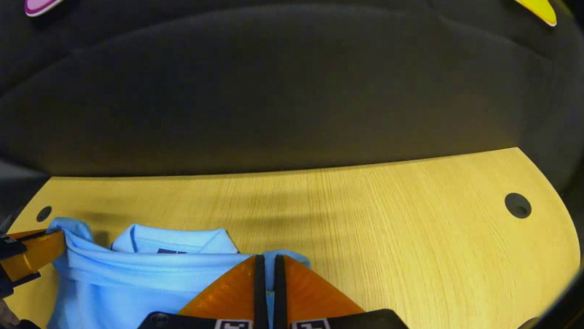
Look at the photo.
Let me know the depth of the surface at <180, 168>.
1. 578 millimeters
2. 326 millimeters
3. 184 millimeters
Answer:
2. 326 millimeters
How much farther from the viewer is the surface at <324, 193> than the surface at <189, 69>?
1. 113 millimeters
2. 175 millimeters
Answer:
1. 113 millimeters
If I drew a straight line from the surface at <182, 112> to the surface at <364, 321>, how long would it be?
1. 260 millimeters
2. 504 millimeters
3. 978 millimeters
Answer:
1. 260 millimeters
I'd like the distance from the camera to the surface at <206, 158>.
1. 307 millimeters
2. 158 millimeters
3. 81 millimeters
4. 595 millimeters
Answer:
1. 307 millimeters
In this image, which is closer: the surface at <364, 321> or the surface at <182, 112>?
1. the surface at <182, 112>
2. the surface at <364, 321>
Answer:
2. the surface at <364, 321>
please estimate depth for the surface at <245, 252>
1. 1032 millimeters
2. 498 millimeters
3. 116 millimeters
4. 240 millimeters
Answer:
4. 240 millimeters
